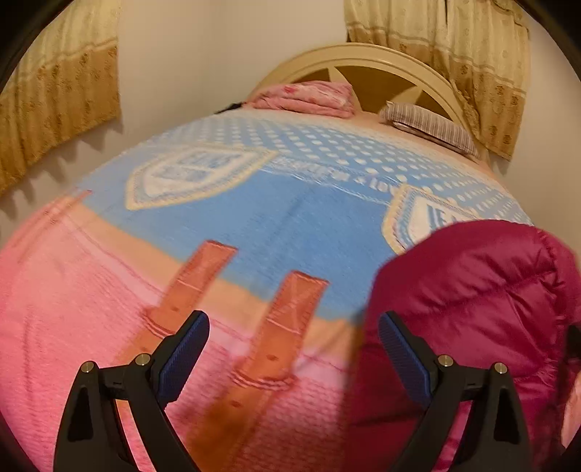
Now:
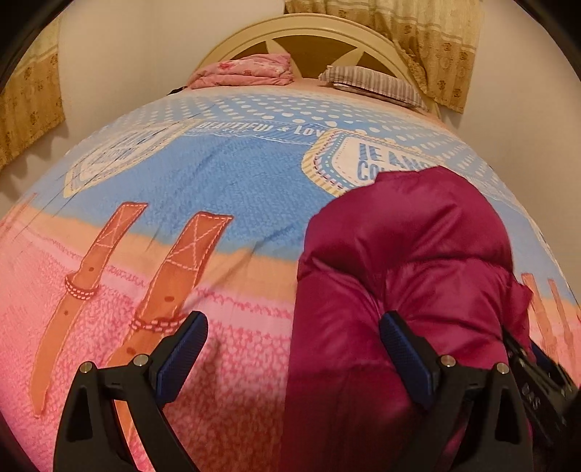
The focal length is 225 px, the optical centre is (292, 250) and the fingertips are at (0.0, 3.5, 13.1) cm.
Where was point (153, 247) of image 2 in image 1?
[250, 301]
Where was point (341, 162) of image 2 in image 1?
[416, 230]
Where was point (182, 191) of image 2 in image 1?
[273, 242]
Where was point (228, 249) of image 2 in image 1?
[328, 316]
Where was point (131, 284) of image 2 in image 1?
[227, 336]
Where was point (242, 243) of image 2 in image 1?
[340, 312]
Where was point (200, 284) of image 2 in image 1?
[305, 349]
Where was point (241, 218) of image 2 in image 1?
[336, 284]
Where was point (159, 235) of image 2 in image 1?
[254, 289]
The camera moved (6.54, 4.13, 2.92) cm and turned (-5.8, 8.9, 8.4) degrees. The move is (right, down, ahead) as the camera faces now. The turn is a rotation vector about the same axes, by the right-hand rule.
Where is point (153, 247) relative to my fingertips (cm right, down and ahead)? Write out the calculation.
Match in image 1: (250, 301)
Lens distortion: too large to triangulate
Depth ≈ 18.8 cm
Right of the camera ≈ -13.5 cm
Down from the camera ≈ -0.3 cm
Offset = (right, down, depth) - fingertips = (-13.5, -0.3, 18.8) - (0.0, 3.5, 13.1) = (-13.5, -3.8, 5.7) cm
Is that point where the fingertips would close? no
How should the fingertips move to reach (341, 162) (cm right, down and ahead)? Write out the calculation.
Match in image 1: (416, 230)
Lens distortion: too large to triangulate
Depth ≈ 32.5 cm
Right of the camera ≈ 7.6 cm
Down from the camera ≈ -13.6 cm
Offset = (right, down, depth) - fingertips = (7.6, -13.6, 32.5) - (0.0, 3.5, 13.1) = (7.6, -17.1, 19.4) cm
Is that point where the fingertips would close? no
